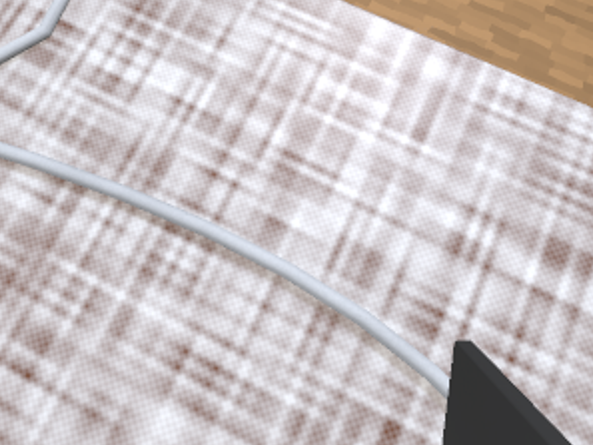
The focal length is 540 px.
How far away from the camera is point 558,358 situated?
0.577ft

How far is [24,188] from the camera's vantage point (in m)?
0.154

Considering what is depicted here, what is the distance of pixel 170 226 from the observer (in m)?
0.161

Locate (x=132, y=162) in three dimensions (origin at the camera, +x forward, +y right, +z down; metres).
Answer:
(0.163, -0.053, -0.019)

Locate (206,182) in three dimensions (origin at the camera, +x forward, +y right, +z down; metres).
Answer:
(0.166, -0.030, -0.013)

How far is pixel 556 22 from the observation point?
115.1cm

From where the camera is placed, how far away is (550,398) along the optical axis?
0.567ft

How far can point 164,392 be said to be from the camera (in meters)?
0.151

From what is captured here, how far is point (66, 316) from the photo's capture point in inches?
5.90

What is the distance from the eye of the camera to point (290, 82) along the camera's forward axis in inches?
7.05

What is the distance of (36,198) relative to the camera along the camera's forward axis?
0.507ft

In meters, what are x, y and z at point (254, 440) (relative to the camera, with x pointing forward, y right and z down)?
(0.154, -0.014, 0.059)
